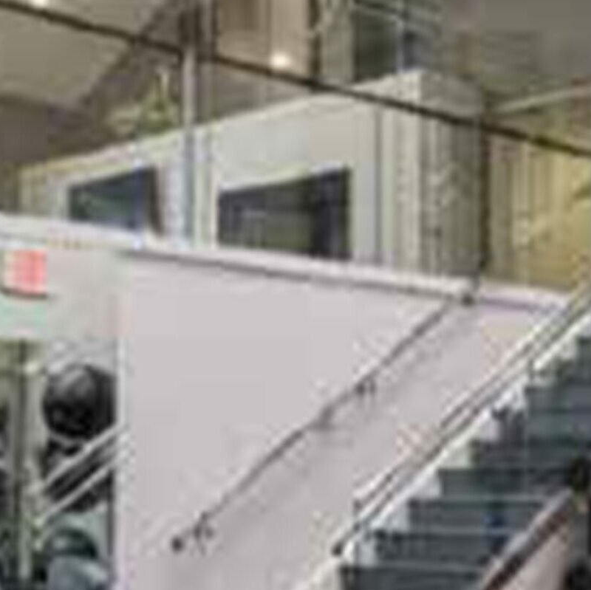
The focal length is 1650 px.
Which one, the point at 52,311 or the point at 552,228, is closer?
the point at 52,311

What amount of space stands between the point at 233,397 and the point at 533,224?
114 inches

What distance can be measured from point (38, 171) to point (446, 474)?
2876 millimetres

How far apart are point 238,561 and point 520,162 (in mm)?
3349

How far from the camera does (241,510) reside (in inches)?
318

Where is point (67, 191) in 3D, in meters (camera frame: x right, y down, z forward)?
(-1.08, -0.49, 7.88)

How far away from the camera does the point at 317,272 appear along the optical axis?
849cm

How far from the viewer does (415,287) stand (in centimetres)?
898

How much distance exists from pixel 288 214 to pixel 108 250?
5.26ft

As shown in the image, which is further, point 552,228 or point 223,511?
point 552,228

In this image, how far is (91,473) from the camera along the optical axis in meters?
7.53

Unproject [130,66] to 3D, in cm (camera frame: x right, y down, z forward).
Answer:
(-81, -113, 826)

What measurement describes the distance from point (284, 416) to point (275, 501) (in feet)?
1.41

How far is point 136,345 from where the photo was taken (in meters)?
7.69

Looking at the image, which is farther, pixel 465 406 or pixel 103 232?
pixel 465 406

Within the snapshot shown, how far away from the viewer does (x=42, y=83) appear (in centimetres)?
786

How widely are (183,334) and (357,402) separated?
1.23 metres

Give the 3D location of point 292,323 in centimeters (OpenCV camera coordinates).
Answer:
(-2, 14, 836)

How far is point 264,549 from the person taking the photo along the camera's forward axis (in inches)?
321

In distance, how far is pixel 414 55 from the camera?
10.1m

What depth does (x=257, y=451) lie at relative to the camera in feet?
26.8
